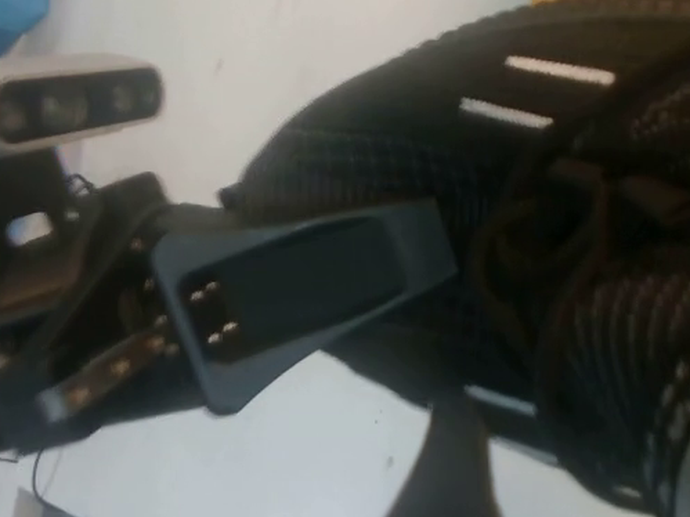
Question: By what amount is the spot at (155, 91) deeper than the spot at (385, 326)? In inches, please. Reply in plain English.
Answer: Roughly 2.1 in farther from the camera.

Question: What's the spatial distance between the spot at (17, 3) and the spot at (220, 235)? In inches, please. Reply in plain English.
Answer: They're about 42.1 in apart.

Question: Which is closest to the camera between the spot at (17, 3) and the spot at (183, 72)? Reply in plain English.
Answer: The spot at (183, 72) sits closer.

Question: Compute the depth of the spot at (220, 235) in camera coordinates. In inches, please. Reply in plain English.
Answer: I'd estimate 8.1 in.

